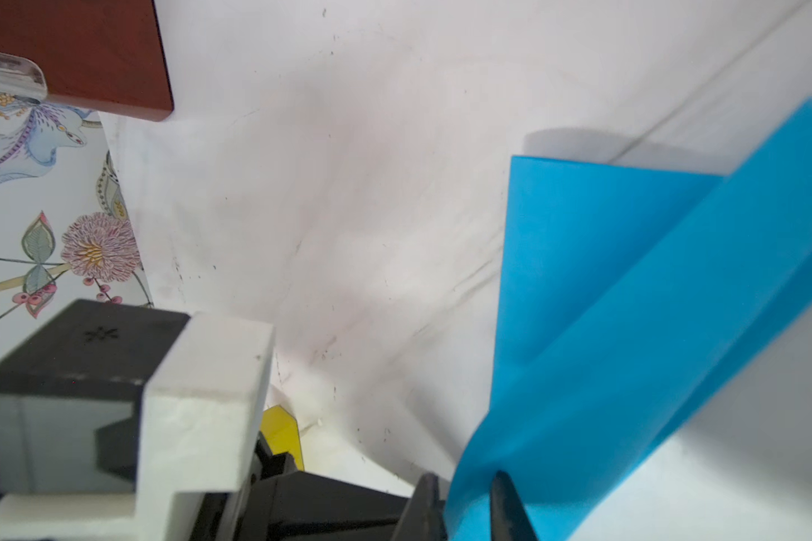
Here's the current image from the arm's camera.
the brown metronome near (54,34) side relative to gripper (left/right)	left
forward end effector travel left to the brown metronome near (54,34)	8.5 inches
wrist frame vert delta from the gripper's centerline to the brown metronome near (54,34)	up 4.4 inches
